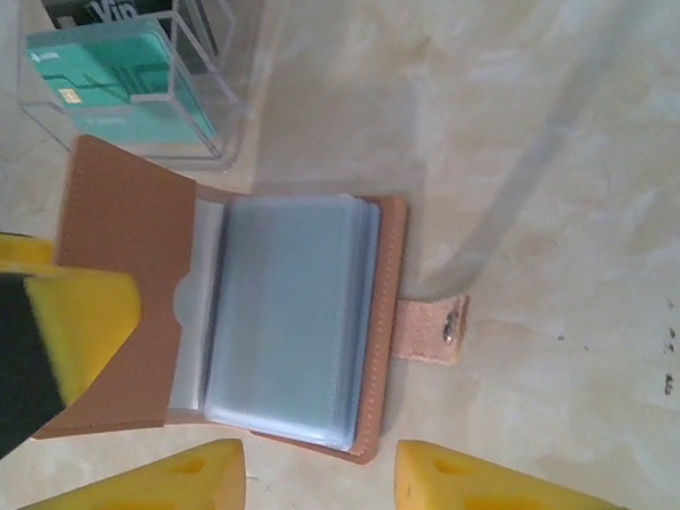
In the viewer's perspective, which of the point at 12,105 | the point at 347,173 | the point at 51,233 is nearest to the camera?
the point at 347,173

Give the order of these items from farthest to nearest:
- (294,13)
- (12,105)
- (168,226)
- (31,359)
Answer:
(12,105)
(294,13)
(168,226)
(31,359)

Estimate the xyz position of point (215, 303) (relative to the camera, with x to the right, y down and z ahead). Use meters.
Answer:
(-0.053, 0.021, 0.223)

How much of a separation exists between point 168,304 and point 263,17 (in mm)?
149

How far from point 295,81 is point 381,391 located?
144 mm

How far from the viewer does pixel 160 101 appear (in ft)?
0.75

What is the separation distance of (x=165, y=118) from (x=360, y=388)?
15.3 centimetres

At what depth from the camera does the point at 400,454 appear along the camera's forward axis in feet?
0.29

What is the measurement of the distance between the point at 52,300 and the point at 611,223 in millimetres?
173

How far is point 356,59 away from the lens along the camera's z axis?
0.23 metres

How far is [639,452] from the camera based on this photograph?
166 millimetres

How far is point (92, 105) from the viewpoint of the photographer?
25.6 centimetres

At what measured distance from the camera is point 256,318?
214 mm

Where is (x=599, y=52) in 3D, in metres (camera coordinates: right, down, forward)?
(0.093, -0.072, 0.191)

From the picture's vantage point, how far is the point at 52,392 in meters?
0.13

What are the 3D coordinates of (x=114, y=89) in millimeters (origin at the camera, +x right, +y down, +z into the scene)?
(-106, -78, 242)

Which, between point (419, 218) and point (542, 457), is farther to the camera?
point (419, 218)

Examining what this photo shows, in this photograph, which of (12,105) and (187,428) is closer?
(187,428)

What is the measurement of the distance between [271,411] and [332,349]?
0.118ft

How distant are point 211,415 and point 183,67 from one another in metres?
0.15

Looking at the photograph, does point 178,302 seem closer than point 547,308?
No

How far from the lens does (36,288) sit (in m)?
0.12

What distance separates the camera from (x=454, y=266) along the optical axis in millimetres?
199
